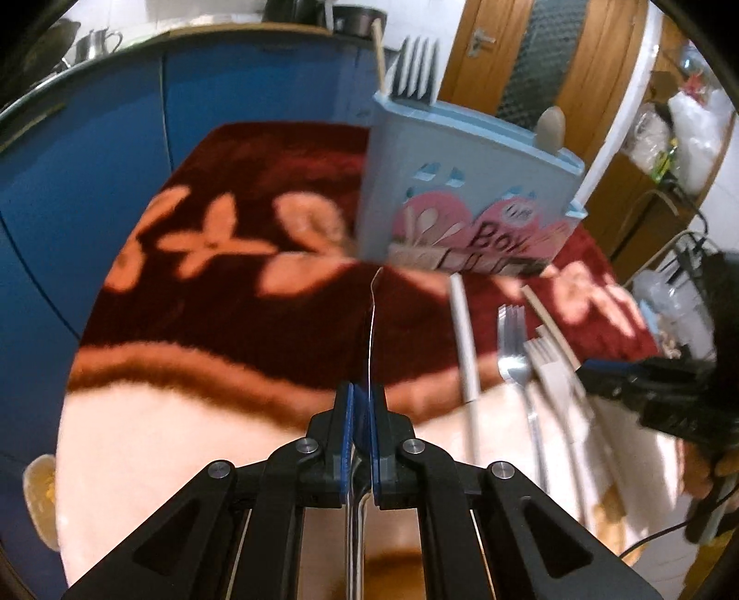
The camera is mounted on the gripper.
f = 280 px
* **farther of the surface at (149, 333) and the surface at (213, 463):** The surface at (149, 333)
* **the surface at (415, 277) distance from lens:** 192 millimeters
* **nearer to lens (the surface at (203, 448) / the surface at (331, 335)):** The surface at (203, 448)
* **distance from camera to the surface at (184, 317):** 142 millimeters
